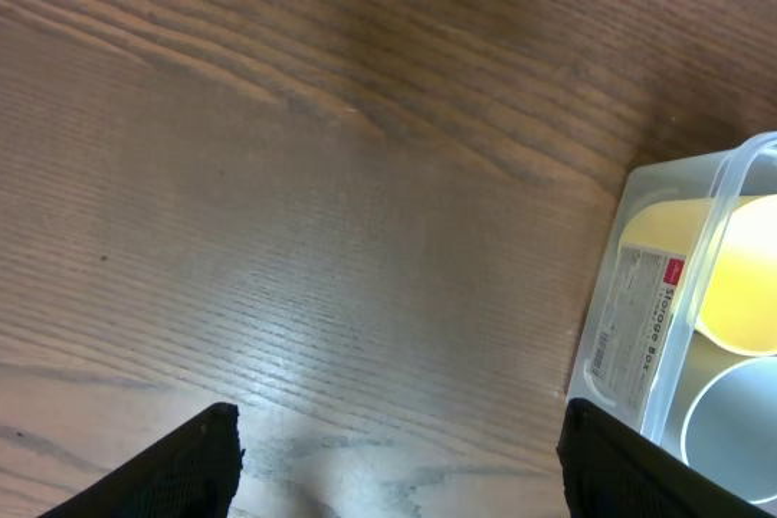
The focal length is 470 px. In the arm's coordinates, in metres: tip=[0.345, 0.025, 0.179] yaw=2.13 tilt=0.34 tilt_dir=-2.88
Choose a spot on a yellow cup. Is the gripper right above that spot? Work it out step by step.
Yellow cup: at (776, 294)
Spot straight below the gripper: (357, 272)
Gap right in the picture ≈ 0.202 m
Gap up in the picture ≈ 0.001 m
Picture right, in the arm's axes = (cos(yaw), sin(yaw)) = (cos(2.13), sin(2.13)) = (-0.531, 0.848)
Picture up, in the arm's axes = (-sin(yaw), cos(yaw)) = (-0.848, -0.531)
Move = gap right × picture right + gap up × picture up = 0.202 × (-0.531, 0.848) + 0.001 × (-0.848, -0.531) = (-0.108, 0.171) m
Goal = tip + move = (0.345, 0.025) + (-0.108, 0.171) = (0.237, 0.196) m
Length of the move = √((-0.108)² + 0.171²) = 0.202 m
Lined up (within 0.02 m)? 0.202 ≥ 0.02, so no
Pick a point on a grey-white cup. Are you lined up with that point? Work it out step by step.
Grey-white cup: at (750, 425)
Spot straight below the gripper: (357, 272)
Gap right in the picture ≈ 0.215 m
Gap up in the picture ≈ -0.078 m
Picture right, in the arm's axes = (cos(yaw), sin(yaw)) = (cos(2.13), sin(2.13)) = (-0.531, 0.848)
Picture up, in the arm's axes = (-sin(yaw), cos(yaw)) = (-0.848, -0.531)
Move = gap right × picture right + gap up × picture up = 0.215 × (-0.531, 0.848) + (-0.078) × (-0.848, -0.531) = (-0.048, 0.224) m
Goal = tip + move = (0.345, 0.025) + (-0.048, 0.224) = (0.297, 0.249) m
Length of the move = √((-0.048)² + 0.224²) = 0.229 m
Lined up (within 0.02 m)? 0.229 ≥ 0.02, so no
